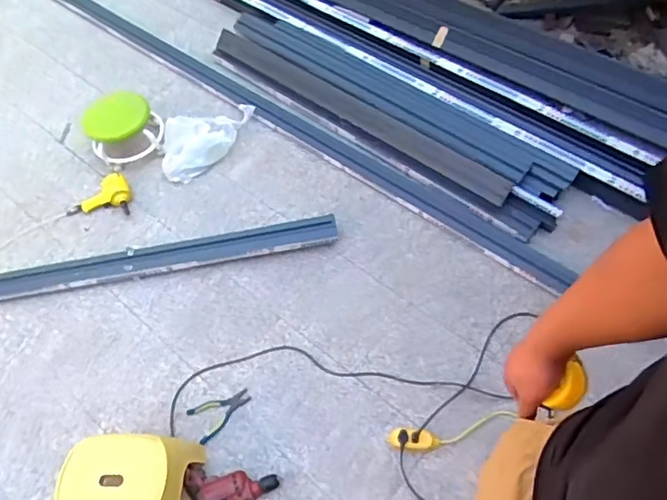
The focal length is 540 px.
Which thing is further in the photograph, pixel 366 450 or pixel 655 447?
pixel 366 450

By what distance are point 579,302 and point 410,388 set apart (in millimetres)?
1092

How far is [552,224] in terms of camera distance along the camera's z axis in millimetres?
1815

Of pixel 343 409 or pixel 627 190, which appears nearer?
pixel 343 409

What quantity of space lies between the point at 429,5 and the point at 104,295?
2004mm

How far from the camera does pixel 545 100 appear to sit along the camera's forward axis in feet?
6.969

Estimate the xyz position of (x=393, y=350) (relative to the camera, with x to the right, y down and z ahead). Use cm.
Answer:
(18.2, 30.3, 163.8)

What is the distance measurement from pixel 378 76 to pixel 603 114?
0.878 m

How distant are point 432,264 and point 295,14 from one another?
160.8cm

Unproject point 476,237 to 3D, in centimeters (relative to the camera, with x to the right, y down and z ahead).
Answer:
(48.1, -4.2, 182.2)

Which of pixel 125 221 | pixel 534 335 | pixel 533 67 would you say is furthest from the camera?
pixel 533 67

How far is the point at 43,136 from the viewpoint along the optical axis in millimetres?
2351

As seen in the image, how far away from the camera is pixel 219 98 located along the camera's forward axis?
2409 mm

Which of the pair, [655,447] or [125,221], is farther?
[125,221]

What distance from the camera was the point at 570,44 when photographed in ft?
7.747

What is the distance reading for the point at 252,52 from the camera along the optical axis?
249.8cm

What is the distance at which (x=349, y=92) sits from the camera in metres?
2.192

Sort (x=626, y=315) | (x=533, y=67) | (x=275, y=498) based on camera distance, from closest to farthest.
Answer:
(x=626, y=315) → (x=275, y=498) → (x=533, y=67)

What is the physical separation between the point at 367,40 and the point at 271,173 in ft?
2.631

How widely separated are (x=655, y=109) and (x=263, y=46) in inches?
65.14

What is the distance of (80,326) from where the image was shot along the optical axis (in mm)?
1815

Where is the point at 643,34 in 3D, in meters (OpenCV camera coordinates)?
(1.378, -0.959, 2.423)

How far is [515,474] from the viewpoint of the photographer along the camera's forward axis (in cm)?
64.4
